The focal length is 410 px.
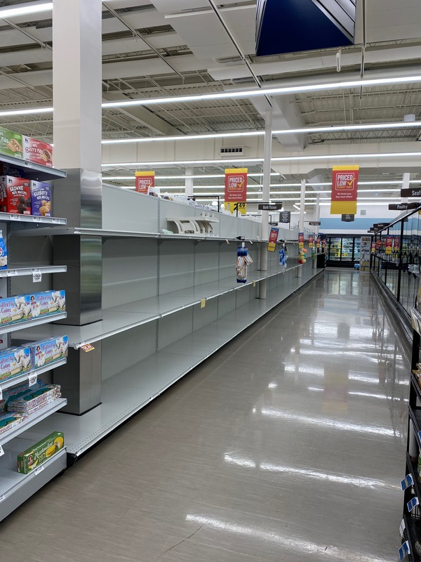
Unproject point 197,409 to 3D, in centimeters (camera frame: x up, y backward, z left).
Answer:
(-126, -395, 13)

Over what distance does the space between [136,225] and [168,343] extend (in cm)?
195

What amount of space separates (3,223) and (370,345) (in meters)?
6.09

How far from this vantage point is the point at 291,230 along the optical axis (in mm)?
14812

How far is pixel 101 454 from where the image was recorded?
120 inches

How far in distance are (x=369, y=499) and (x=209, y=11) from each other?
21.4 ft

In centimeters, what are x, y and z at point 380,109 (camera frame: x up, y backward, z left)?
(541, -1277, -536)

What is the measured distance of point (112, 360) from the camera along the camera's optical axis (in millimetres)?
4289

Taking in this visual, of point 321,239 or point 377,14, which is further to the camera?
point 321,239

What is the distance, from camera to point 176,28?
656 cm

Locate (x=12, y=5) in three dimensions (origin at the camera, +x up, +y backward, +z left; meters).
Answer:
(3.42, -5.04, 2.47)

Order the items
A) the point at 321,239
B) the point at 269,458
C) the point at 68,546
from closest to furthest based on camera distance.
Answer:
the point at 68,546 → the point at 269,458 → the point at 321,239

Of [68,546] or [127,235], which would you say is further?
[127,235]

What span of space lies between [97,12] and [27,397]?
2981mm

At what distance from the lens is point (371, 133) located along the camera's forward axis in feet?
51.6

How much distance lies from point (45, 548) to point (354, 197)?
12242 millimetres

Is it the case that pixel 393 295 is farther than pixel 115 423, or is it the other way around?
pixel 393 295

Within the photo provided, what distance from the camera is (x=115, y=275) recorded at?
432 centimetres

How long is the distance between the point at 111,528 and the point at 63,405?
0.85 meters

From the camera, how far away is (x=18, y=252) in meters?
3.02

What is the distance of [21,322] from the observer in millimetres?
2297

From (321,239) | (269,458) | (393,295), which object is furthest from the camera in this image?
(321,239)

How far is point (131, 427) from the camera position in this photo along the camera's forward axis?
3.53 metres
